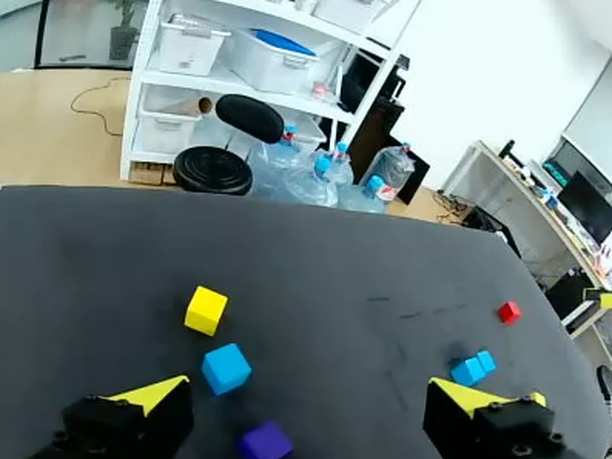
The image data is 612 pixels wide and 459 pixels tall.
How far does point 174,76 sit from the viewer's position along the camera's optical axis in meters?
1.17

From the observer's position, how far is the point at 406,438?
27.6 cm

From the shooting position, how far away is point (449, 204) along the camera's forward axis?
283.8 cm

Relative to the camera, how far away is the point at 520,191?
2694 mm

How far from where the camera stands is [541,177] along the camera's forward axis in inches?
99.34

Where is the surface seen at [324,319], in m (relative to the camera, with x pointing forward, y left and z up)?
(0.357, -0.021, -0.102)

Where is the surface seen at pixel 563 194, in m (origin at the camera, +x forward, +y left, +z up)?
(2.107, -2.169, 0.364)

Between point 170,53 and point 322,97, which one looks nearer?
point 170,53

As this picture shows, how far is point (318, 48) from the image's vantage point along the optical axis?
1701 millimetres

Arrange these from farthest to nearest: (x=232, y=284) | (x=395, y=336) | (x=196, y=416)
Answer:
(x=395, y=336)
(x=232, y=284)
(x=196, y=416)

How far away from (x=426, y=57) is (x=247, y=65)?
52.06 inches

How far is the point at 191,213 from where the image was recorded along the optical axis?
0.39 meters

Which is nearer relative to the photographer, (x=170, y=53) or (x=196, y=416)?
(x=196, y=416)

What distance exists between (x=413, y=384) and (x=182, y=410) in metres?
0.33

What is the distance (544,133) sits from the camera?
8.075 feet

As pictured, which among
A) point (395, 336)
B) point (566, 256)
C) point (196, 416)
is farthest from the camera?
point (566, 256)

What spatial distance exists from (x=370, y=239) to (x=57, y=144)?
1.83 meters

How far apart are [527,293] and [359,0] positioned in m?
1.33

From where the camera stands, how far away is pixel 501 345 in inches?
18.21

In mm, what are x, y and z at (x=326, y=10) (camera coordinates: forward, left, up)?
(1208, -86, 988)

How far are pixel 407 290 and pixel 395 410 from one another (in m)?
0.20

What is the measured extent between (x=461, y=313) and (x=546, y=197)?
7.704ft

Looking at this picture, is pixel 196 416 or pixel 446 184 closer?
pixel 196 416
